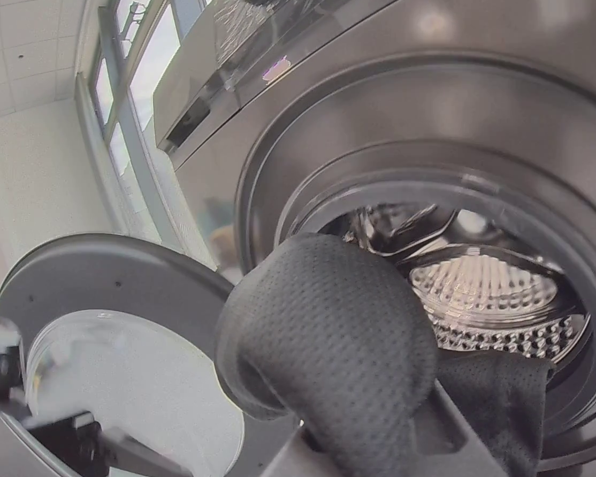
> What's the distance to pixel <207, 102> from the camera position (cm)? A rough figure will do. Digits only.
26
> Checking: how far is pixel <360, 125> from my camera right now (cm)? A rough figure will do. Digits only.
17
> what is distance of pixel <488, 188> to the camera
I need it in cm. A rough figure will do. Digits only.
13
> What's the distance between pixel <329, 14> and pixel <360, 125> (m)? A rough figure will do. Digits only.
0.08
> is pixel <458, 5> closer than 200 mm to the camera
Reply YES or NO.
YES.
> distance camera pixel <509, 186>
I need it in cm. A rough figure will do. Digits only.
12
